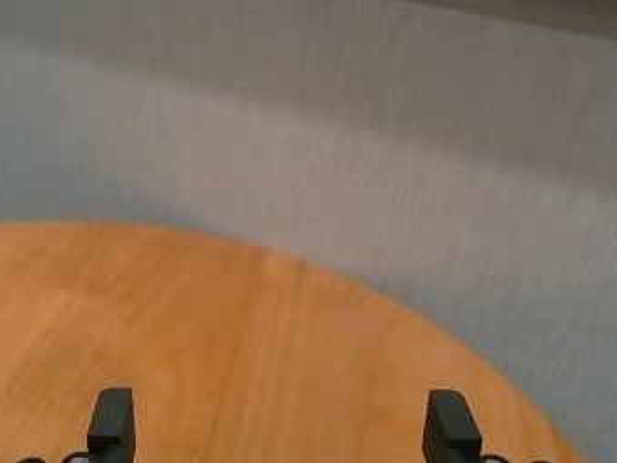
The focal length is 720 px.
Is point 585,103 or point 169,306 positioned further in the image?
point 169,306

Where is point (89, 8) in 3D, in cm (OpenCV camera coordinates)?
(-17.1, -17.5, 54.1)

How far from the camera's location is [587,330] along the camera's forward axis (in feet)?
1.677

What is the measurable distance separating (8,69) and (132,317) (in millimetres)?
273

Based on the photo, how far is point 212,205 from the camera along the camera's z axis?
578 millimetres

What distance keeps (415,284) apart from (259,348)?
14.1cm

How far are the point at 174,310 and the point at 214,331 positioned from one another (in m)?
0.035

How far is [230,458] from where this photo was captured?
14.91 inches

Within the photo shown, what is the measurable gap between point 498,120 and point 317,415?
0.220m

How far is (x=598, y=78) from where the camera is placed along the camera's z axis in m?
0.442

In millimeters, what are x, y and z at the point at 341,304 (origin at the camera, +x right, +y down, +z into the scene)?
(22, 53, 522)

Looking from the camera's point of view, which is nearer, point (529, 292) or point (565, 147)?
point (565, 147)

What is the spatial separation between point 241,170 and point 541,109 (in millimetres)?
221

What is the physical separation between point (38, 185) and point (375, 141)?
32.2 cm

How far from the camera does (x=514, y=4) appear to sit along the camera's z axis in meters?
0.440

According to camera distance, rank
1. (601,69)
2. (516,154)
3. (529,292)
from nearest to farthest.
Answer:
(601,69) < (516,154) < (529,292)

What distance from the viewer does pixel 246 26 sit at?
50.4 cm

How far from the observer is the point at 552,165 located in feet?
1.552

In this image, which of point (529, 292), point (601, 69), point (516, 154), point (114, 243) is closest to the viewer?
point (601, 69)

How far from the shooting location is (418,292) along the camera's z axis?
545 mm

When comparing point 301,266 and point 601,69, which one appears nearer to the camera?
point 601,69

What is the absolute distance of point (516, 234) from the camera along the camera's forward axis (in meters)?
0.501

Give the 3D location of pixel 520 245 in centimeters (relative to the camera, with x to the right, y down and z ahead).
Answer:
(14.3, 0.9, 50.3)
